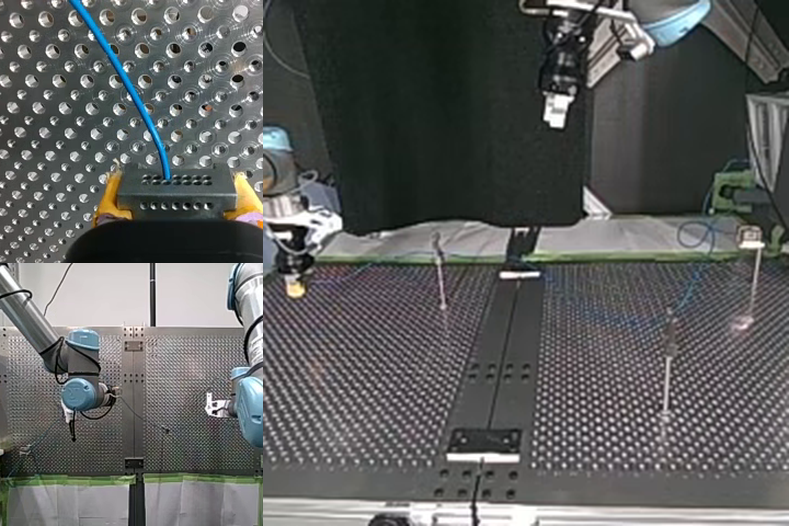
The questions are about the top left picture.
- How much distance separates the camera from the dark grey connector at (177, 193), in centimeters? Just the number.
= 11.1
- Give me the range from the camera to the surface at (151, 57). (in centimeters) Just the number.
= 21.1
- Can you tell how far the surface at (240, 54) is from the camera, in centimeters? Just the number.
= 19.6
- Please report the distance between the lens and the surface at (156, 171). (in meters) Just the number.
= 0.125
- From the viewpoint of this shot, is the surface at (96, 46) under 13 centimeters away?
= Nope
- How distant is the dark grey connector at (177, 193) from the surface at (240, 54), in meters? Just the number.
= 0.121
